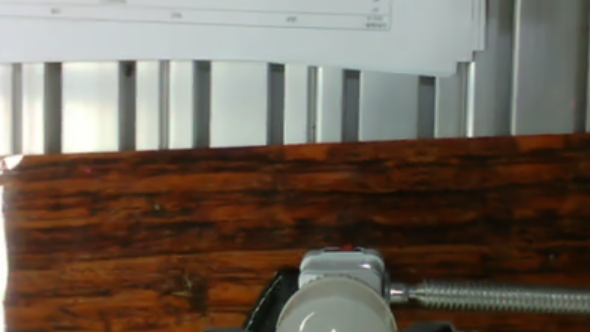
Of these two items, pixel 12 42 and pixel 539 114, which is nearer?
pixel 539 114

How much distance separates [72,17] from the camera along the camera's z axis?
0.362 m

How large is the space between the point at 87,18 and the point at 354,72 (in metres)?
0.142

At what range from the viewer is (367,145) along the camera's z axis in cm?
35.1

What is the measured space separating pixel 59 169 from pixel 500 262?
0.238 meters

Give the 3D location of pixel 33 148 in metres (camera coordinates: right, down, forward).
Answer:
(-0.139, -0.009, 0.372)

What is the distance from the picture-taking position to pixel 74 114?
1.208 ft

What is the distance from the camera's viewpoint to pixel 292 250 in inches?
14.18

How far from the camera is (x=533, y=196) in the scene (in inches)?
13.54

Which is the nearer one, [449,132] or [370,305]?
[370,305]

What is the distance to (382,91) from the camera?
350 mm

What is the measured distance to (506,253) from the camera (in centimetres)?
34.8

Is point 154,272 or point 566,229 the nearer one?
point 566,229

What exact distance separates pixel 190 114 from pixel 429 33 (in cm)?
13.2

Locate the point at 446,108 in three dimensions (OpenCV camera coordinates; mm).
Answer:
(79, -30, 347)

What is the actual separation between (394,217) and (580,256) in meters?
0.098

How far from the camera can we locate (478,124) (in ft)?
1.135

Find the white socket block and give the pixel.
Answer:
(345, 266)

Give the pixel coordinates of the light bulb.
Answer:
(333, 320)
